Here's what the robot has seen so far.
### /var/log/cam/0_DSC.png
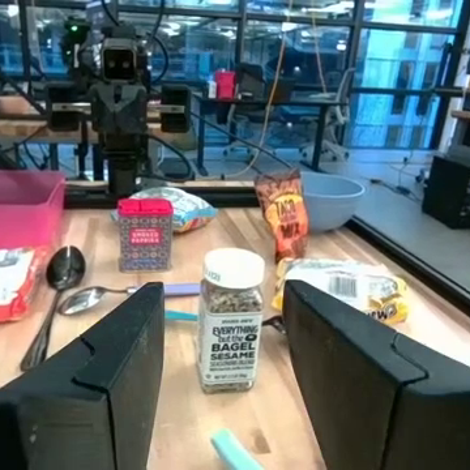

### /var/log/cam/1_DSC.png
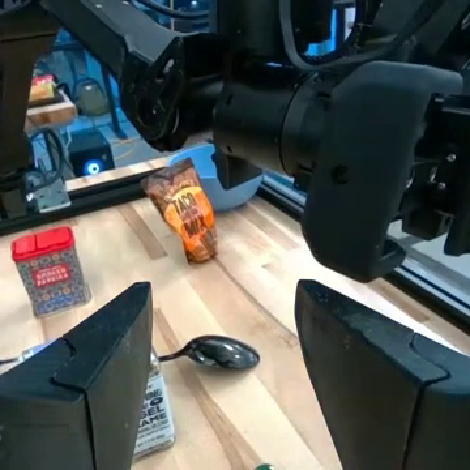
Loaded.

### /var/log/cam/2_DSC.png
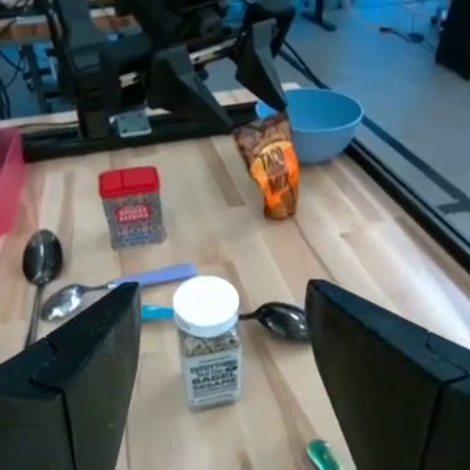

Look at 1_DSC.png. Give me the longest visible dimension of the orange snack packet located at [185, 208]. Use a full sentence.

The longest visible dimension of the orange snack packet located at [185, 208] is 120 mm.

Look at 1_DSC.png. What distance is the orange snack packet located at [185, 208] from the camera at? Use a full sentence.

The photo places the orange snack packet located at [185, 208] at a depth of 513 mm.

